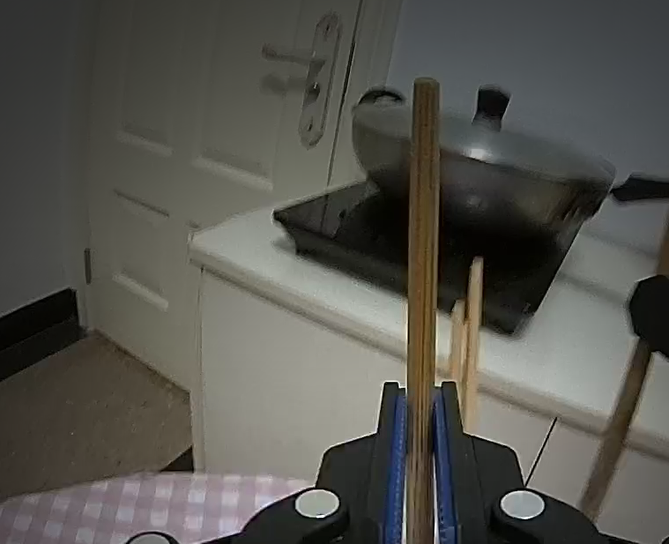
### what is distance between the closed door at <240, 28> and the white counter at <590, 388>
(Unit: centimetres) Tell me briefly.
Approximately 95.0 centimeters.

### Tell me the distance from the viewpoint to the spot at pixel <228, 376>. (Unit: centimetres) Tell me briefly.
The camera is 58.1 centimeters from the spot at pixel <228, 376>.

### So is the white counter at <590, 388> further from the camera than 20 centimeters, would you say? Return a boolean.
true

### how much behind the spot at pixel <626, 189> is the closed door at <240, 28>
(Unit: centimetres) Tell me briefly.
It's 57.6 centimeters farther away.

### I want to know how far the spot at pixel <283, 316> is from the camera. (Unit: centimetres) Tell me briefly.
51.2 centimeters, roughly.

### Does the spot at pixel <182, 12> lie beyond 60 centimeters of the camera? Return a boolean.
true

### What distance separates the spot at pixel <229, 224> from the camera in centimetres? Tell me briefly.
Looks like 61.7 centimeters.

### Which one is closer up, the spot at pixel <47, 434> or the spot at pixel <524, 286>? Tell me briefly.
The spot at pixel <524, 286>, I think.

